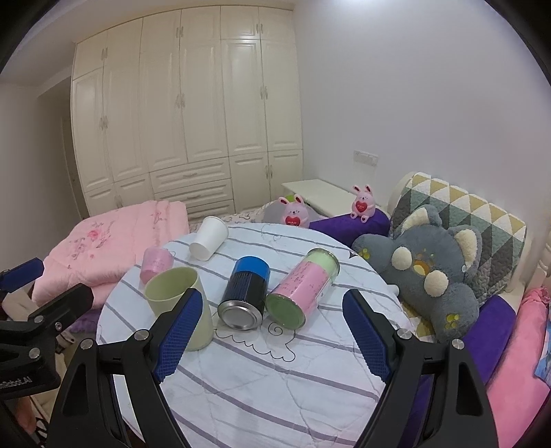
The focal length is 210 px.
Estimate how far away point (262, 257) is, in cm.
45.5
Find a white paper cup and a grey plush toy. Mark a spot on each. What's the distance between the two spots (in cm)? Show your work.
White paper cup: pixel (211, 235), depth ≈ 45.3 cm
Grey plush toy: pixel (429, 260), depth ≈ 59.5 cm
Offset across the image ≈ 69.3 cm
Depth offset = 59.5 − 45.3 = 14.2 cm
Straight-line distance = √(offset across the image² + depth offset²) = √(69.3² + 14.2²) = 70.7 cm
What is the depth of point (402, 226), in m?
0.77
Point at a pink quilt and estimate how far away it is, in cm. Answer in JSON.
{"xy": [107, 243], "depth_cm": 87.3}
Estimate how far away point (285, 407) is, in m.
0.18
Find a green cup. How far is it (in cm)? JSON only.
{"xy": [163, 291], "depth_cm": 26.6}
